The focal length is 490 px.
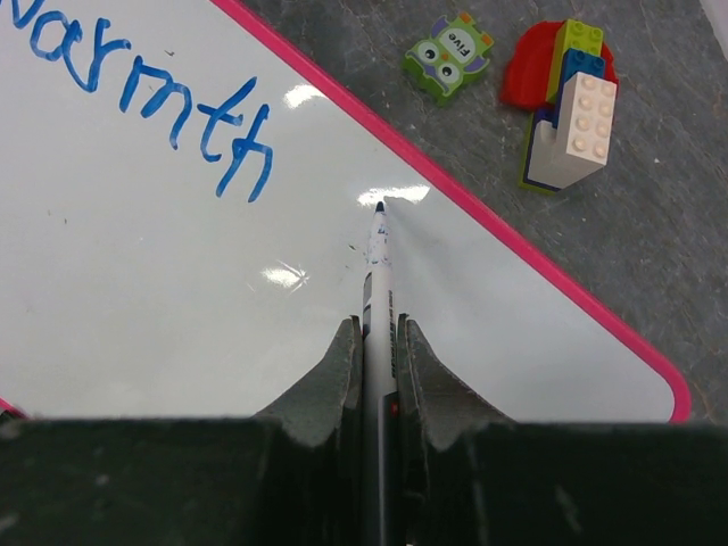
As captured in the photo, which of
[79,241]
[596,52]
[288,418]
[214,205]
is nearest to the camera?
[288,418]

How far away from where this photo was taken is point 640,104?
17.06 inches

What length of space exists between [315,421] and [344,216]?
13.1cm

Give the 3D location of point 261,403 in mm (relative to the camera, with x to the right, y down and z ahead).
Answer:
(-51, 65, 248)

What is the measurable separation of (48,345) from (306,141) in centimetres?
19.2

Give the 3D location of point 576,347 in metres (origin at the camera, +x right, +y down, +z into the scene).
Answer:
(0.085, 0.030, 0.191)

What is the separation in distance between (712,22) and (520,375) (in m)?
0.473

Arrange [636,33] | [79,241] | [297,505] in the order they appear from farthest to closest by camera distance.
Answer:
[636,33] → [79,241] → [297,505]

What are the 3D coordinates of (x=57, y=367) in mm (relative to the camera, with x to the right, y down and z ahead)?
(-168, 52, 277)

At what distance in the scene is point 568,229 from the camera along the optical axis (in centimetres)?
40.7

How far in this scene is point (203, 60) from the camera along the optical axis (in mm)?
187

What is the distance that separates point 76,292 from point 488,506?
26.8 cm

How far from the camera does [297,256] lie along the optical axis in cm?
20.9

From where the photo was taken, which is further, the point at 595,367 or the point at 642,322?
the point at 642,322

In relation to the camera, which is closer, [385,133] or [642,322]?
[385,133]

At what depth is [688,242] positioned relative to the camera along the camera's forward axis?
1.388 ft

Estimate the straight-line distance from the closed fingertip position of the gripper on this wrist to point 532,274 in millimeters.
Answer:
70

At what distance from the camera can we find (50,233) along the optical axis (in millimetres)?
240

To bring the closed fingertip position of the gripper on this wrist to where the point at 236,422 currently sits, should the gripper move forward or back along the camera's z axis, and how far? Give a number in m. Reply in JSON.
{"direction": "back", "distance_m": 0.116}

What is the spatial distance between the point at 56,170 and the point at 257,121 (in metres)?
0.103

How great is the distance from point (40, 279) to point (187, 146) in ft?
0.386

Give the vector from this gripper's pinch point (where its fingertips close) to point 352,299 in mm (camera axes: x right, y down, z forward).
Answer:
(-11, -6, 61)

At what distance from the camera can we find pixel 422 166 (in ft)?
0.590

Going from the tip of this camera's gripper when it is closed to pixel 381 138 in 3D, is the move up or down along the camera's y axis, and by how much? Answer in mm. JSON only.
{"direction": "up", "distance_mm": 67}

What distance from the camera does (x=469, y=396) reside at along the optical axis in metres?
0.084

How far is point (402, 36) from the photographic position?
1.330ft

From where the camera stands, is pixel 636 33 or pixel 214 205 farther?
pixel 636 33
